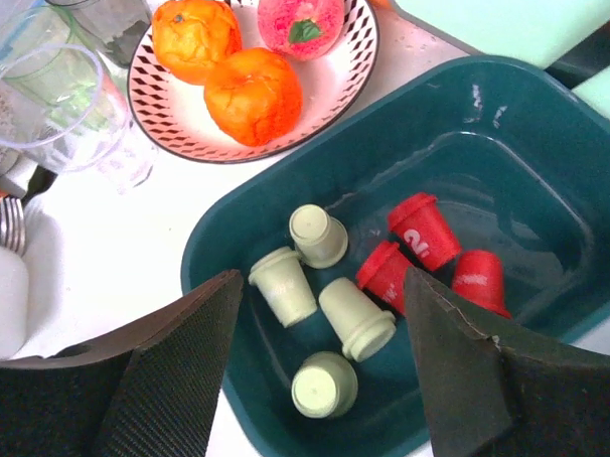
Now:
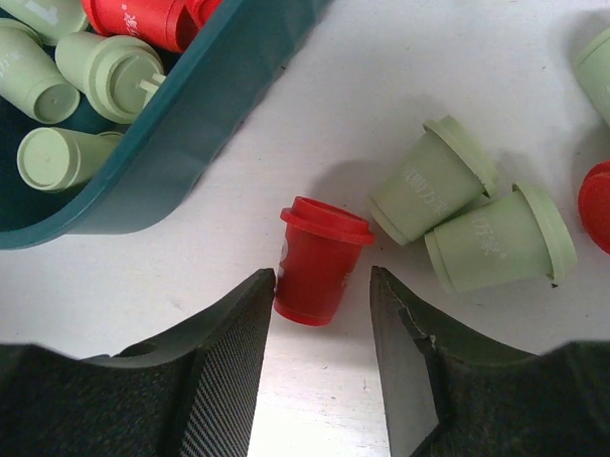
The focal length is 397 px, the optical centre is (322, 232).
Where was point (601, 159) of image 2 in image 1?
out of view
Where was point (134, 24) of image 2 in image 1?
[388, 299]
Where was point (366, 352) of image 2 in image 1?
out of view
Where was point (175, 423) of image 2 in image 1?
on the gripper
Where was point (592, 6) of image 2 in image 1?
out of view
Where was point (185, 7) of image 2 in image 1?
hidden
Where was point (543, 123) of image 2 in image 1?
out of view
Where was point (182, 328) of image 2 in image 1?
on the gripper
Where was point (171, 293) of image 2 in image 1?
out of view
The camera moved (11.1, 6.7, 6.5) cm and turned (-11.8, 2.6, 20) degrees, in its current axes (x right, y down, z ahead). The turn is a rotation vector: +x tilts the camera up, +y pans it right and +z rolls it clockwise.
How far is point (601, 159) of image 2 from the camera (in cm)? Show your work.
Same point in image 1: out of view, so can't triangulate
Depth by eye: about 15.0 cm
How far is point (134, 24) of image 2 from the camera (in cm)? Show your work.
Same point in image 1: (388, 299)
Lens distortion: small
With the camera's turn undone = (388, 299) rotated by (11.8, -2.6, -20) degrees = (374, 195)
Parallax in x = 374 - 134 = 240 px
Pixels from centre = 374 - 322 = 52 px
Depth = (focal length * move right - pixels from centre * move ahead) / parallax = (397 * 11.1 - 52 * 6.5) / 240 = (4406.7 - 338) / 240 = 4068.7 / 240 = 17.0 cm
